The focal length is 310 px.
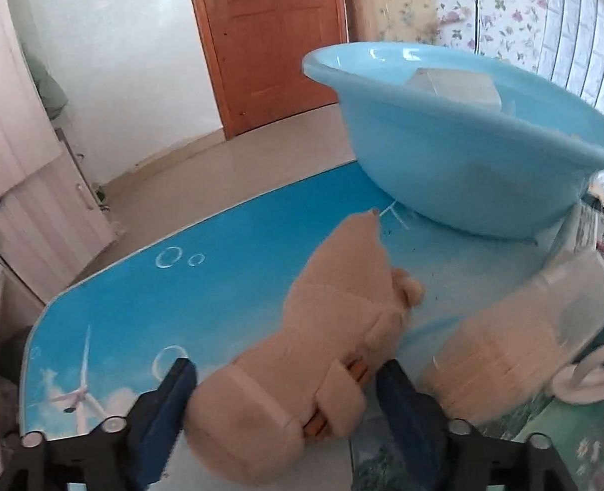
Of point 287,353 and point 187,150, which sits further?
point 187,150

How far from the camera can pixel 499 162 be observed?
0.381 feet

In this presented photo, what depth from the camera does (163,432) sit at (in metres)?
0.071

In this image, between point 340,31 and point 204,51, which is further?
point 340,31

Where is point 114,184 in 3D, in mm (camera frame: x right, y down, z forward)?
(-878, -317, 1252)

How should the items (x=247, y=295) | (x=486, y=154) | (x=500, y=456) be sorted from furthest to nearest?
(x=247, y=295) > (x=486, y=154) > (x=500, y=456)

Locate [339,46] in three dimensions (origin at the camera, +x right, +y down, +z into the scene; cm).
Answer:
(3.3, -16.9, 21.9)

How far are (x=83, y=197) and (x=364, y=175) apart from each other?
0.849 metres

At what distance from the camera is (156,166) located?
4.430ft

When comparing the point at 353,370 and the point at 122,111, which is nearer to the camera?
the point at 353,370

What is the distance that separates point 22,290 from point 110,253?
44.1 cm

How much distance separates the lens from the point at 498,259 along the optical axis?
0.161 m

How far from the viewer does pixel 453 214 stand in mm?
165

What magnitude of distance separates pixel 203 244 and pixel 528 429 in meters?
0.212

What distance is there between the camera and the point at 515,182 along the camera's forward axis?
0.121m

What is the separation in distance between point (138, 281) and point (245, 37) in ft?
4.919

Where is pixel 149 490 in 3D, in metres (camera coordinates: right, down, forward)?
(-0.065, 0.102, 0.088)

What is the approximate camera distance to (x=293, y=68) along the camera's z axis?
4.894 ft

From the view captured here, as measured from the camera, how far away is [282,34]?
4.368 feet

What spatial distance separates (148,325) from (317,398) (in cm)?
11.4

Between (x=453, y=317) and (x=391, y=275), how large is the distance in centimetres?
5.4

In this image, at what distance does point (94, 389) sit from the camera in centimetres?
12.4

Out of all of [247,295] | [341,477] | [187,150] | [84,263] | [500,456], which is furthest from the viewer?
[187,150]
